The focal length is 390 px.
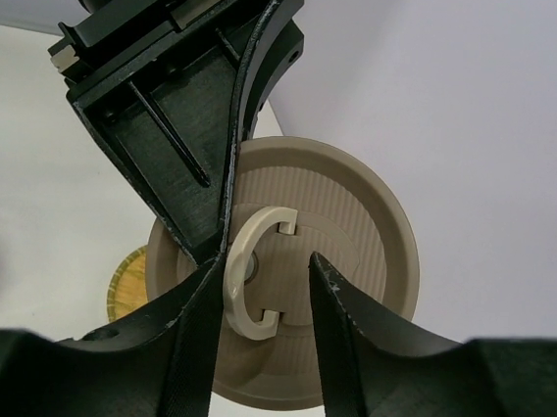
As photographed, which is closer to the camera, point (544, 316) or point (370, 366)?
point (370, 366)

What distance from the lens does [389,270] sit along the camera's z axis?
16.1 centimetres

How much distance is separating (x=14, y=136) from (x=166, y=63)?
0.488 meters

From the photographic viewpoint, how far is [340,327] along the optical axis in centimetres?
8.6

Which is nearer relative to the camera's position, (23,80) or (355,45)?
(23,80)

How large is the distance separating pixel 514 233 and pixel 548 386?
572 millimetres

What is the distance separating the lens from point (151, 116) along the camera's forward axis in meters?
0.146

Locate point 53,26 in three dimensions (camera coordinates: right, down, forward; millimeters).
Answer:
(-387, -312, 649)

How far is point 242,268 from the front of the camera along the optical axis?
0.153m

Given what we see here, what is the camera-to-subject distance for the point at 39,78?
577 millimetres

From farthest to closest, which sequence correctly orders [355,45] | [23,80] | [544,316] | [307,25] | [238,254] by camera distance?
[307,25] → [355,45] → [23,80] → [544,316] → [238,254]

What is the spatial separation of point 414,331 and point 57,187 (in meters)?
0.546

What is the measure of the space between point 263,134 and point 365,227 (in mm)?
671

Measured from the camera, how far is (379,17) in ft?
2.140

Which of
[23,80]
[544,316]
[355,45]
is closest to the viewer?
[544,316]

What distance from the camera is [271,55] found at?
184mm

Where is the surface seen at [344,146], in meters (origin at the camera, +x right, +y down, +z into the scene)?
(0.125, -0.118, 0.732)

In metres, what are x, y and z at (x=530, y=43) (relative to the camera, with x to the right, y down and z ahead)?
(0.320, -0.210, 0.488)

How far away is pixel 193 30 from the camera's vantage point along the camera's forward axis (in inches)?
5.54

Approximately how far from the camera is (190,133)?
154mm

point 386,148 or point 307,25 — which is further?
point 307,25

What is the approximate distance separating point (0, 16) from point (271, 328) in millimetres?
741

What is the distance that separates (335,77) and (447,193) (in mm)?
308
